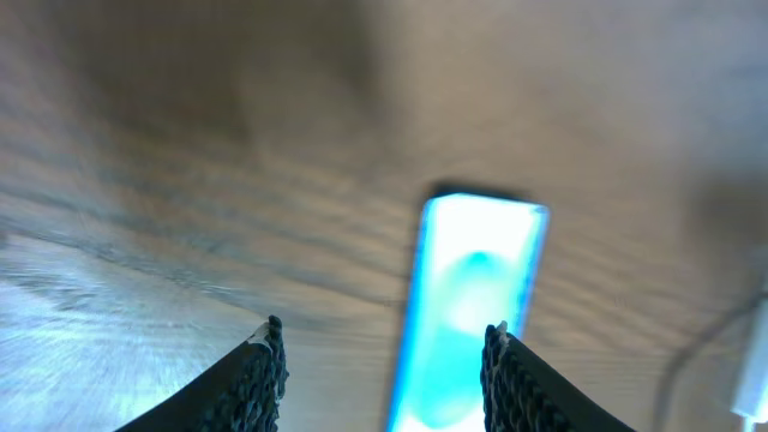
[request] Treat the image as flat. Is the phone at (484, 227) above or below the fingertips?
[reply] The phone at (484, 227) appears above the fingertips in the image.
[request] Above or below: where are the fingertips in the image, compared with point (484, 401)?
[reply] In the image, the fingertips are above point (484, 401).
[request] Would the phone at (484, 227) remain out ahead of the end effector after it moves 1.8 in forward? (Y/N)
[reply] Y
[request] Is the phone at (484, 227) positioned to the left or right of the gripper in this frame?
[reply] For the phone at (484, 227), it's right.
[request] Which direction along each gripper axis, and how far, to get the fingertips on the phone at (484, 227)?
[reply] Go 2.0 in right, 0.9 in down and 4.4 in forward.
